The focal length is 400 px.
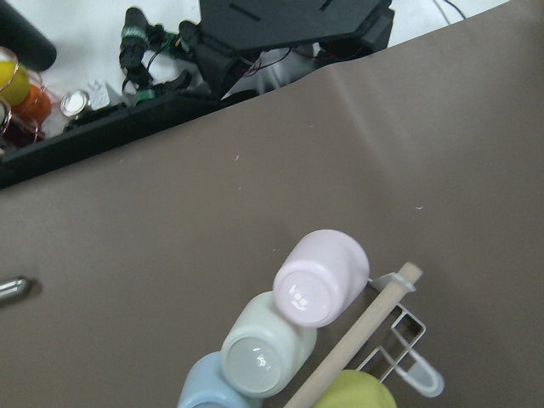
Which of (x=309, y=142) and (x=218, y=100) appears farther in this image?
(x=218, y=100)

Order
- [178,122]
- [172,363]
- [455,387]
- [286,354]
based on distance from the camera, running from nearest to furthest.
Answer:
[286,354]
[455,387]
[172,363]
[178,122]

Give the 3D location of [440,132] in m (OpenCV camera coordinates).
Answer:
(0.209, -0.092, 0.490)

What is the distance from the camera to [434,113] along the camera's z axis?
0.497 metres

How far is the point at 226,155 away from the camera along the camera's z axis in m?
0.521

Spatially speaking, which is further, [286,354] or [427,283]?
[427,283]

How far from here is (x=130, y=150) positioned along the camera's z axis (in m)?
0.541

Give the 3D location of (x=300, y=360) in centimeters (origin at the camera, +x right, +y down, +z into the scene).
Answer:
(2.3, 12.5, 31.9)

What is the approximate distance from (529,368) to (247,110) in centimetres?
44.4

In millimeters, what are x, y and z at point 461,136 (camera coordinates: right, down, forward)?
(232, -86, 485)

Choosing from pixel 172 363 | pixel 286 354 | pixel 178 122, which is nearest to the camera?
pixel 286 354

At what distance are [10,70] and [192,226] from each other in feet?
1.261

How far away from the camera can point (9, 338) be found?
0.494 metres

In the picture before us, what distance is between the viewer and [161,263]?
19.47 inches

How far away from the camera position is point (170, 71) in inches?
25.81

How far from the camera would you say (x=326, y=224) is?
18.91 inches

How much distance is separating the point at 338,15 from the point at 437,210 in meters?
0.284

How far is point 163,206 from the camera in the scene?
51.3 centimetres

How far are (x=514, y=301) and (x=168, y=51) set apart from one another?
604 millimetres

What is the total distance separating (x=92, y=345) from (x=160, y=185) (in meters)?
0.213

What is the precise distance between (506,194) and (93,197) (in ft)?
1.699

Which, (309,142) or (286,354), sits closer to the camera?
(286,354)

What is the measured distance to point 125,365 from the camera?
469 millimetres
